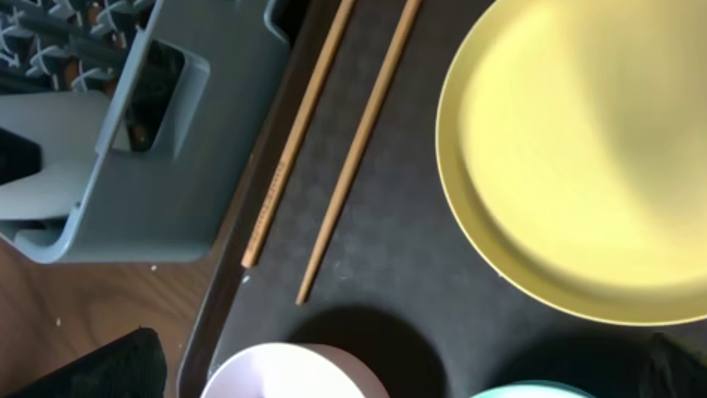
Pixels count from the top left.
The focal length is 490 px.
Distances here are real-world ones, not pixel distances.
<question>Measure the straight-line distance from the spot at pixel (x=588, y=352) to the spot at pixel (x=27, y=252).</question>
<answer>29.6 centimetres</answer>
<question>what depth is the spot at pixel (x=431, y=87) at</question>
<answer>28.1 centimetres</answer>
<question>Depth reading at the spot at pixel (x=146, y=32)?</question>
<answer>24.5 centimetres</answer>
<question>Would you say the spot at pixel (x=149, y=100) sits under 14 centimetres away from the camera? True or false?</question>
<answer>false</answer>
